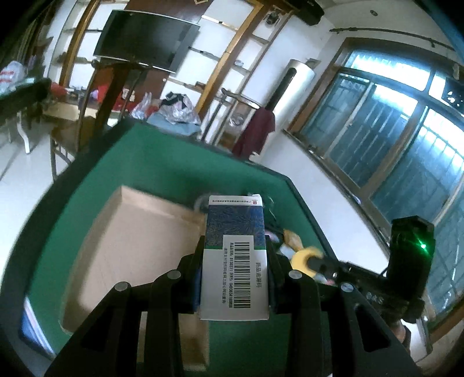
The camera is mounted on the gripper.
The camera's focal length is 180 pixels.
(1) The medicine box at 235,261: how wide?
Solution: 1.4 inches
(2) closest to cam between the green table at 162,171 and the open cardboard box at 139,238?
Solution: The open cardboard box
